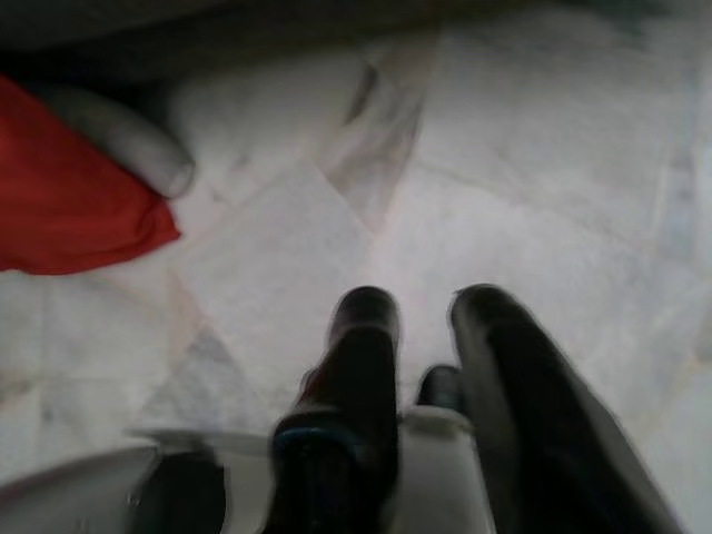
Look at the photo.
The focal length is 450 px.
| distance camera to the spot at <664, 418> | 52.5cm |
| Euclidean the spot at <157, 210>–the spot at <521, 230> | 56.1cm |
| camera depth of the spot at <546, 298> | 57.4cm |
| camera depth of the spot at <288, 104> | 73.7cm |
